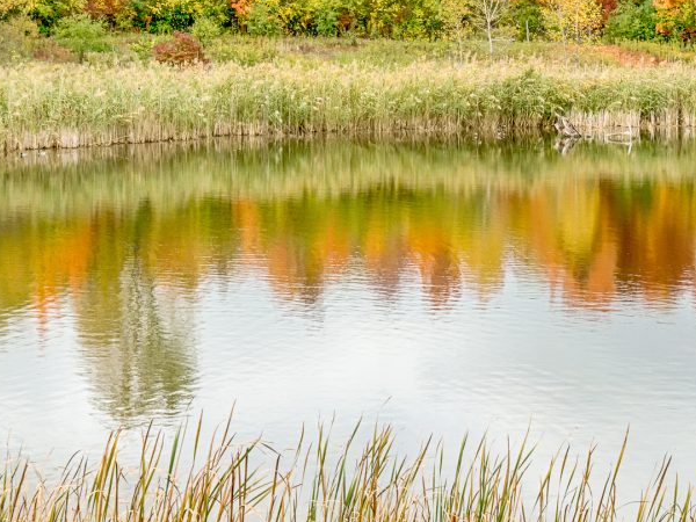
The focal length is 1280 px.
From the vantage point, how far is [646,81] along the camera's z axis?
1128 inches

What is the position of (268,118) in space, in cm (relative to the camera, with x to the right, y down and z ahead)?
(-165, -295, 2648)

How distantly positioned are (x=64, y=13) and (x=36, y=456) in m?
37.0

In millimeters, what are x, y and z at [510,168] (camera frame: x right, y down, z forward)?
(2722, -1545, 21382)

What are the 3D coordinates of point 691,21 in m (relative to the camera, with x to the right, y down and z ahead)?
(12.39, -8.64, 45.96)

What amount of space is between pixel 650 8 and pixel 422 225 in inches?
1385

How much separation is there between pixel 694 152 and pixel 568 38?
77.9ft

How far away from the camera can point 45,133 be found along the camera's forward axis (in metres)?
23.6

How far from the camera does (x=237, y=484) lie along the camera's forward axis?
520 centimetres

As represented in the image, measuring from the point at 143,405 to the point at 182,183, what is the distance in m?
11.5

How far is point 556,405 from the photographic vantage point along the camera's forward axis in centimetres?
778

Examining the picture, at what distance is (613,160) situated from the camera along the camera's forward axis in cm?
2250

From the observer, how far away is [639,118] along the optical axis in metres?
28.8

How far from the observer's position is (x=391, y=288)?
11.6 m

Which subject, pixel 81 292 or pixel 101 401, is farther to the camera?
pixel 81 292

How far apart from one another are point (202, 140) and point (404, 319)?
1637 cm

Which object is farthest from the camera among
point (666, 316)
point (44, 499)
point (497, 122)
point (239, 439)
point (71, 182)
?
point (497, 122)

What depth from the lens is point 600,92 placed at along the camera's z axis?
28513 millimetres

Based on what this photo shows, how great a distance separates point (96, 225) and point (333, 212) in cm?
300

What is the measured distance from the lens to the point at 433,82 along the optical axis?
27.6 meters

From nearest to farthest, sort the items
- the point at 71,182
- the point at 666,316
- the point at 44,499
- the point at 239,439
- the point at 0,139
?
the point at 44,499
the point at 239,439
the point at 666,316
the point at 71,182
the point at 0,139

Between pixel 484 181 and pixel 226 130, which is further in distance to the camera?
pixel 226 130

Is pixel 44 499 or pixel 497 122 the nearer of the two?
pixel 44 499
